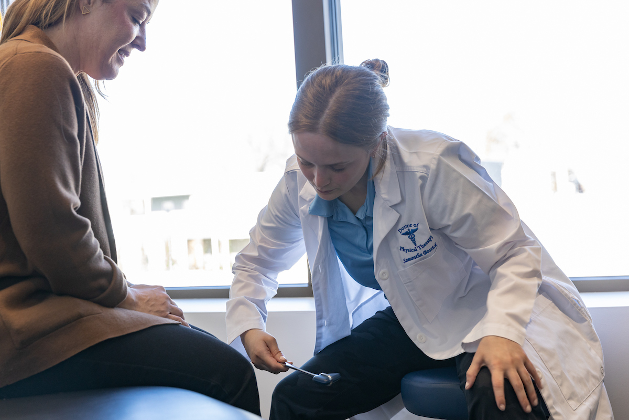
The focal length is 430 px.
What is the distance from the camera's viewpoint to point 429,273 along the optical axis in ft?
3.36

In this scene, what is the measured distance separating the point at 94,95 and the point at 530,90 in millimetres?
1389

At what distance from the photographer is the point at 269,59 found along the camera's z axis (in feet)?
5.79

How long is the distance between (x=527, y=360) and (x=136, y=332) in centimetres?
72

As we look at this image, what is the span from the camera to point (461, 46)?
61.6 inches

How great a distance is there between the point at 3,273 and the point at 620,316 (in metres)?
1.51

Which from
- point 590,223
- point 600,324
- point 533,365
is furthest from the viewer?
point 590,223

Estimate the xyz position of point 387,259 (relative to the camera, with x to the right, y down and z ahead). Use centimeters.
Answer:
(18, 12, 104)

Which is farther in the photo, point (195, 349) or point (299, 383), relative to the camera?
point (299, 383)

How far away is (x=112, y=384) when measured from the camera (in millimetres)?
774

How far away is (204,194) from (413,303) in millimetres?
1134

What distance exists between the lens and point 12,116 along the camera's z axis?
683mm

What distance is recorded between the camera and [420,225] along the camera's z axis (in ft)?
3.36

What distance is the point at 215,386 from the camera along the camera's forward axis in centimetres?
83

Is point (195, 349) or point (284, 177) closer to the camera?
point (195, 349)

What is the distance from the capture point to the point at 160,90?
191 centimetres

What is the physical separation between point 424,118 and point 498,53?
13.1 inches

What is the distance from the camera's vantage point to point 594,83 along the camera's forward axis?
147 cm

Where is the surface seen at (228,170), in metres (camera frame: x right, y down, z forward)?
(-0.36, -0.17, 1.83)

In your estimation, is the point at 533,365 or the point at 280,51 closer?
the point at 533,365

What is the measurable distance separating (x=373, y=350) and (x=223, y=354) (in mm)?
395

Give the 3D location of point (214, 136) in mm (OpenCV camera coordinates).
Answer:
(-424, -310, 1832)

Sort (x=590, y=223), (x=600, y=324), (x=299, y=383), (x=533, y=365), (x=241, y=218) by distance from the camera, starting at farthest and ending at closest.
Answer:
(x=241, y=218) → (x=590, y=223) → (x=600, y=324) → (x=299, y=383) → (x=533, y=365)
